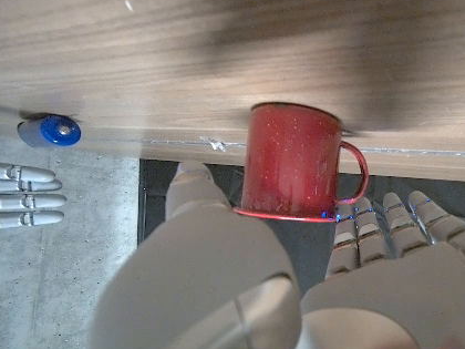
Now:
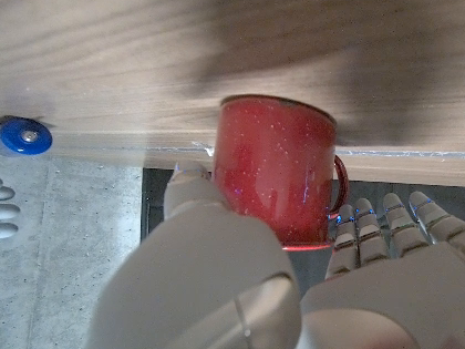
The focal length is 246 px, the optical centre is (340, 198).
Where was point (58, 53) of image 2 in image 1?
[129, 79]
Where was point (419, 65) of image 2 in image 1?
[368, 97]
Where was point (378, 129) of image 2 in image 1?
[351, 131]
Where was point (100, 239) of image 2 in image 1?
[99, 226]
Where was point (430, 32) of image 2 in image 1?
[369, 83]
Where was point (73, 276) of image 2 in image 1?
[74, 261]
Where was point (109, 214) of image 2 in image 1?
[107, 202]
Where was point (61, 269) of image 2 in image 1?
[63, 254]
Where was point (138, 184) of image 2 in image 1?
[135, 174]
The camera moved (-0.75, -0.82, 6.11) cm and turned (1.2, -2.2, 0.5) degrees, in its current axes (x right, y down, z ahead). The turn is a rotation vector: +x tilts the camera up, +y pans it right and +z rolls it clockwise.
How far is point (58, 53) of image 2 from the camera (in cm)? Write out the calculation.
In image 1: (129, 79)
Lens distortion: small, but non-square pixels can throw off triangulation
Depth by eye ≈ 11.4 cm
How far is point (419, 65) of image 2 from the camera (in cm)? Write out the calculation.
In image 1: (368, 97)
Lens distortion: small, but non-square pixels can throw off triangulation
Depth by eye ≈ 9.8 cm
